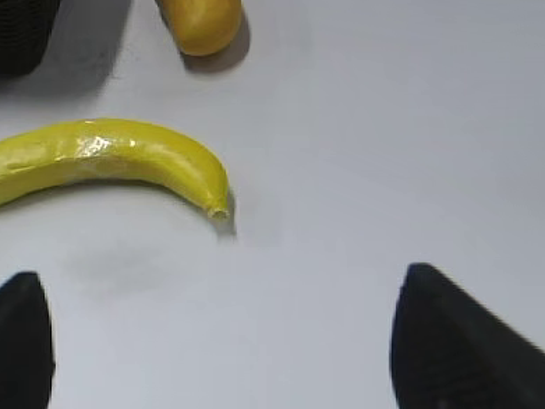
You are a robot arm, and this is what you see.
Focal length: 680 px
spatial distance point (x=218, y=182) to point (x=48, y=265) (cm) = 12
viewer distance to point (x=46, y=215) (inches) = 17
